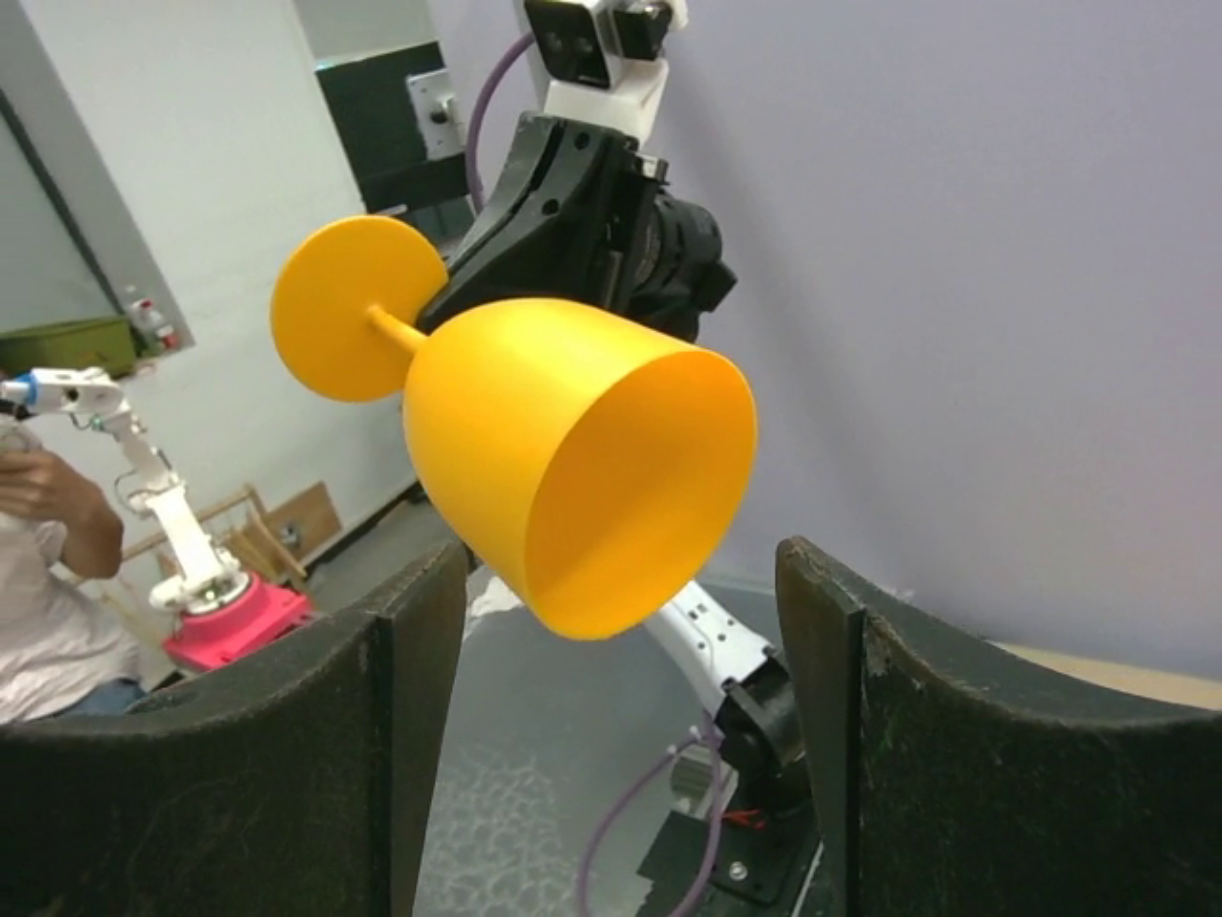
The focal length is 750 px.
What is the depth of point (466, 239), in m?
0.326
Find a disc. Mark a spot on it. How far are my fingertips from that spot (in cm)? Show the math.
Where the fingertips would meet: at (618, 548), depth ≈ 15.0 cm
Disc: at (363, 262), depth ≈ 28.4 cm
Ahead = object depth - fingertip depth = 28.4 - 15.0 = 13.4 cm
Right of the fingertips ≈ -9.8 cm
Down from the fingertips ≈ -9.4 cm
Straight-line distance = sqrt(ahead^2 + right^2 + down^2) = sqrt(13.4^2 + (-9.8)^2 + (-9.4)^2) = 19.1 cm
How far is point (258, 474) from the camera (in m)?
2.652
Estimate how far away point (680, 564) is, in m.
0.206
